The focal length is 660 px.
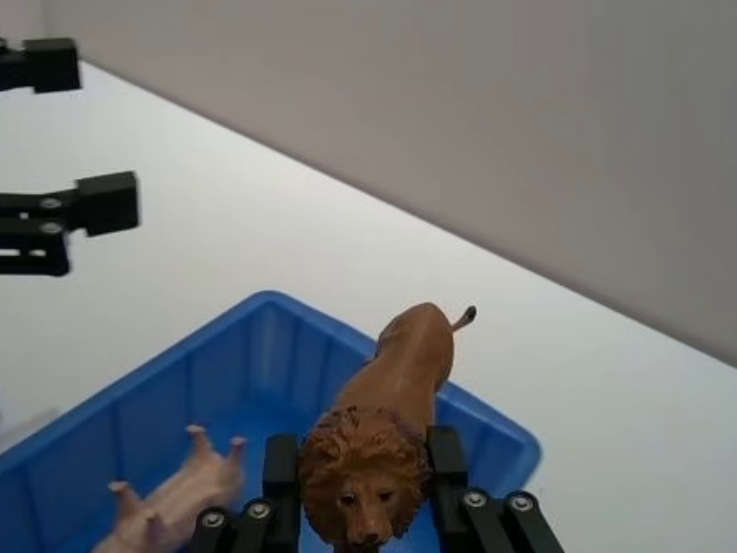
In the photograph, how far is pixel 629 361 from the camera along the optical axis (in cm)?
49.7

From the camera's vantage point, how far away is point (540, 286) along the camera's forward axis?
562 millimetres

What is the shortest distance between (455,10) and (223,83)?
291mm

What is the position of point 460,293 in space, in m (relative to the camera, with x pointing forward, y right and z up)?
(0.537, 0.075, -0.014)

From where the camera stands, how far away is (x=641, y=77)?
479 mm

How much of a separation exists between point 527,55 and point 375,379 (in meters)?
0.41

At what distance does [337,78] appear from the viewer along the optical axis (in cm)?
62.9

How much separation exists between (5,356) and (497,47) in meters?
0.43

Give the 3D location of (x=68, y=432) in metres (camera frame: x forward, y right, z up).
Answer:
(0.276, -0.130, -0.068)

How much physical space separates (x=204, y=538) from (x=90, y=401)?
17.7 cm

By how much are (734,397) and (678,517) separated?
142 millimetres

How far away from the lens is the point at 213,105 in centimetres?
73.7

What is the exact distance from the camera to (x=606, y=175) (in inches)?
20.55

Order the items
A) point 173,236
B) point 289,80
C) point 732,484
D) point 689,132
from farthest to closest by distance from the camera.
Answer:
point 289,80
point 173,236
point 689,132
point 732,484

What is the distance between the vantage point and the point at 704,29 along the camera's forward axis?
1.466 ft

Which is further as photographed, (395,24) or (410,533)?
(395,24)

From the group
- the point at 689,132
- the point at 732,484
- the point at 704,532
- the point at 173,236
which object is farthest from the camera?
the point at 173,236

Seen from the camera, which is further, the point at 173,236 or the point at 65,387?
the point at 173,236

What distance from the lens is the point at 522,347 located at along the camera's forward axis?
0.49 meters

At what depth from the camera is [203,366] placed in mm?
343

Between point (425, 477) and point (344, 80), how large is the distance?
52.1 cm

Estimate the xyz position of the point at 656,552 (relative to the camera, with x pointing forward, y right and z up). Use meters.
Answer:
(0.361, 0.158, -0.152)

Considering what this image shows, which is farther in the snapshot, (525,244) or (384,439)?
(525,244)
